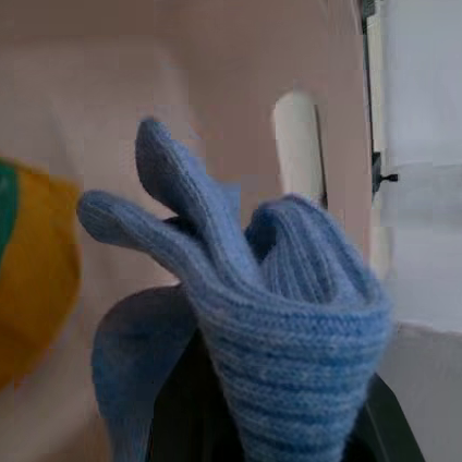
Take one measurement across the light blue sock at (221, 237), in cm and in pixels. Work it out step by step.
True size ≈ 6.6 cm
Edge pixels: (155, 122), (343, 450)
Apparent size = sqrt((343 - 155)^2 + (450 - 122)^2) = 378 px
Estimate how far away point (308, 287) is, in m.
0.063
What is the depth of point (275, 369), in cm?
5.4
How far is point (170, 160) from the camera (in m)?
0.076
